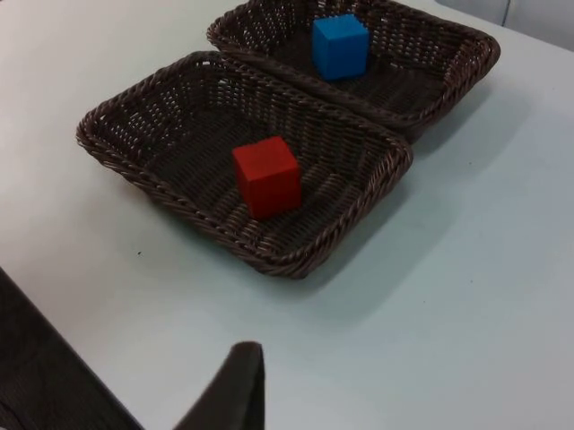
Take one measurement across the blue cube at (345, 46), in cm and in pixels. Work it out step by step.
True size ≈ 6.8 cm
Edge pixels: (312, 51), (369, 43)
Apparent size = sqrt((369 - 312)^2 + (51 - 43)^2) = 58 px
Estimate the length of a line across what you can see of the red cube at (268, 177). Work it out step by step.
True size ≈ 6.8 cm
Edge pixels: (258, 142), (279, 212)
Apparent size = sqrt((279 - 258)^2 + (212 - 142)^2) = 73 px
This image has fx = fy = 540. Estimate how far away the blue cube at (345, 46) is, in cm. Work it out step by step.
Depth = focal length * true size / apparent size = 540 * 6.8 / 58 = 63.3 cm
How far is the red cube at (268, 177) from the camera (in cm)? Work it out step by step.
Depth = focal length * true size / apparent size = 540 * 6.8 / 73 = 50.3 cm
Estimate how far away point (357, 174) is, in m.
0.535
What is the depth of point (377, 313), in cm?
44.8
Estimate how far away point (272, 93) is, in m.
0.570
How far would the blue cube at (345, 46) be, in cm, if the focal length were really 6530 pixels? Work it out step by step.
Depth = focal length * true size / apparent size = 6530 * 6.8 / 58 = 765.6 cm
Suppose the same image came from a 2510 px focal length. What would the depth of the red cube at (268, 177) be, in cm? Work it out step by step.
Depth = focal length * true size / apparent size = 2510 * 6.8 / 73 = 233.8 cm
